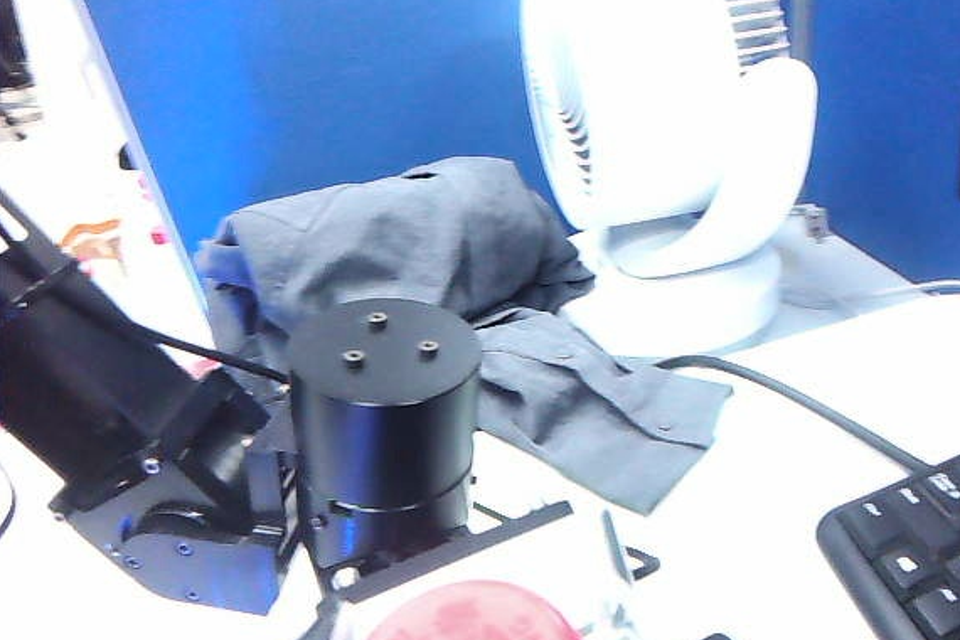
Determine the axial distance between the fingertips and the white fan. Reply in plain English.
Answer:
Projected onto the approach axis, the distance from the fingertips to the white fan comes to 42.3 centimeters.
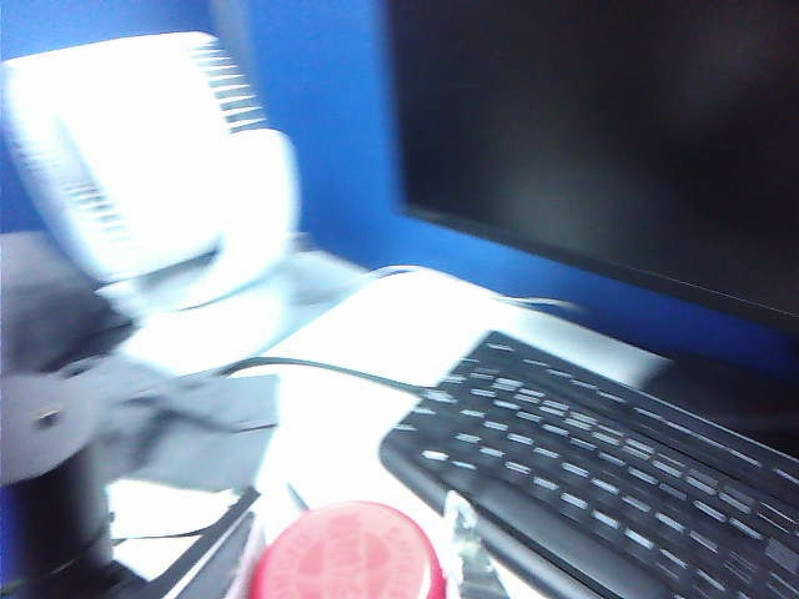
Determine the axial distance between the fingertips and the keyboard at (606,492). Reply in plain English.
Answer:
Projected onto the approach axis, the distance from the fingertips to the keyboard comes to 16.8 centimeters.
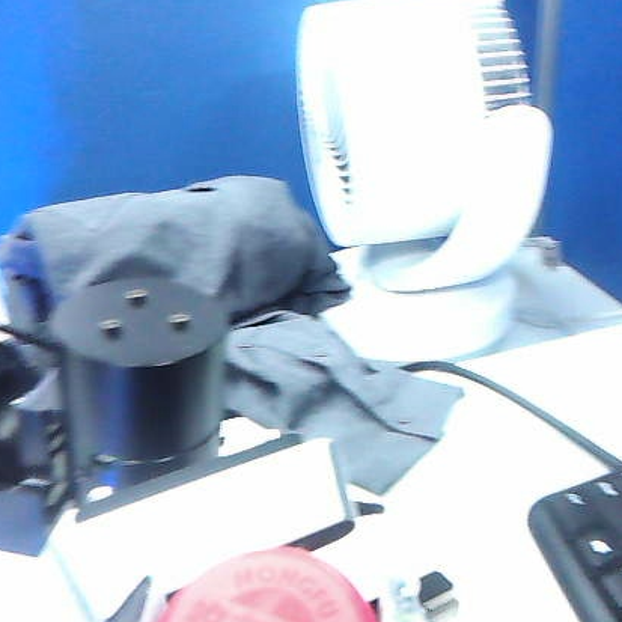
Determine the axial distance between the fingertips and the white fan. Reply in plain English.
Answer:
Projected onto the approach axis, the distance from the fingertips to the white fan comes to 43.6 centimeters.
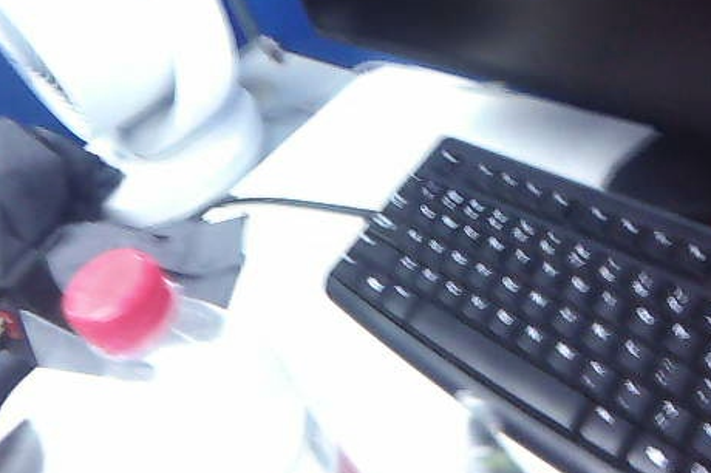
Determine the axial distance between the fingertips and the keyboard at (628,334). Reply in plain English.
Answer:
Projected onto the approach axis, the distance from the fingertips to the keyboard comes to 20.5 centimeters.
